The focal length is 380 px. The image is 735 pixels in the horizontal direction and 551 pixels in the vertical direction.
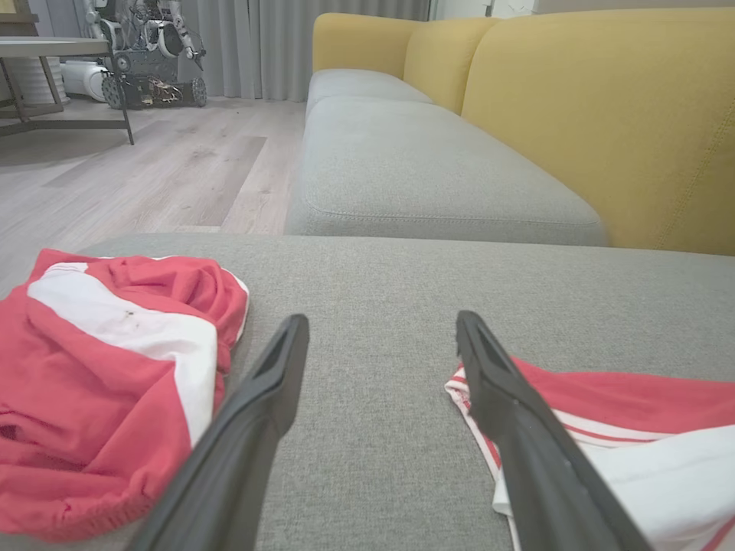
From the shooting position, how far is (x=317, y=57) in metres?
2.649

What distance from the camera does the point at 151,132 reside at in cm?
219.2

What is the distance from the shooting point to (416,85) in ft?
7.252

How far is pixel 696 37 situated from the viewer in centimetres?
56.0

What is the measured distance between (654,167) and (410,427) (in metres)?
0.666

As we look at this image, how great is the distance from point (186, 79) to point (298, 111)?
872 mm

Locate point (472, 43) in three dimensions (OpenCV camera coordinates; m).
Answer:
(0.413, -0.910, 1.466)

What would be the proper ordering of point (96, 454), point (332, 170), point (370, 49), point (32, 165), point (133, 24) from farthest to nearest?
point (133, 24) > point (370, 49) > point (32, 165) > point (332, 170) > point (96, 454)

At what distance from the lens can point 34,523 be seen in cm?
14.2

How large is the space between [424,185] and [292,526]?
56.2 centimetres

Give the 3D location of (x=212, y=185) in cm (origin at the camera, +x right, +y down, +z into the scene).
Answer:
(-62.7, -36.5, 154.7)

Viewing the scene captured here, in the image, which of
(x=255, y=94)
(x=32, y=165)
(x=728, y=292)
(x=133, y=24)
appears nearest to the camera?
(x=728, y=292)

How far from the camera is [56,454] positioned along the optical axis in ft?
0.547

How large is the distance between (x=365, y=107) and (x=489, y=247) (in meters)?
0.926

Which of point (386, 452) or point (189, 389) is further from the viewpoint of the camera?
point (386, 452)

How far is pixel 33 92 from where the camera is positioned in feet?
7.808

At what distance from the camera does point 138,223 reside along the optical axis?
1213mm

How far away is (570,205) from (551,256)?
1.020 ft

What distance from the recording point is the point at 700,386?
0.226 m

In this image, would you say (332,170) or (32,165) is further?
(32,165)

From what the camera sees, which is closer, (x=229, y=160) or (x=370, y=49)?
(x=229, y=160)

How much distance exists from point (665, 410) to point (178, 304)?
1.003ft

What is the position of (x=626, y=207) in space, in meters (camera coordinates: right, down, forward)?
(0.474, -0.126, 0.663)
